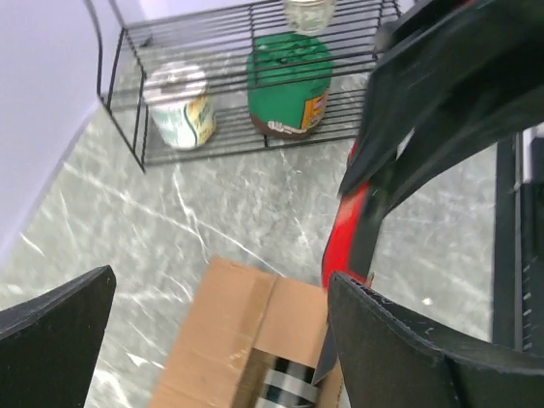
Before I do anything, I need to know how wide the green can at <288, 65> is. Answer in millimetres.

Roughly 119 millimetres.

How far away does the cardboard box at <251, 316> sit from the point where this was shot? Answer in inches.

The depth is 15.6 inches.

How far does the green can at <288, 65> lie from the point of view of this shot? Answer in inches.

The green can at <288, 65> sits about 19.9 inches away.

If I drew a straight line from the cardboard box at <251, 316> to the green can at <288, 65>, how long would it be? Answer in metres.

I get 0.336 metres.

